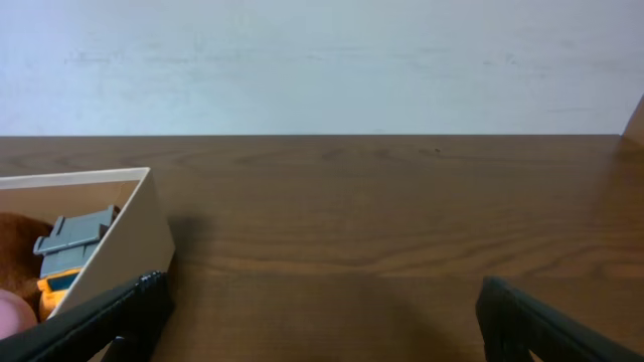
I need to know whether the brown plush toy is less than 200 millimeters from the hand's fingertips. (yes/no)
no
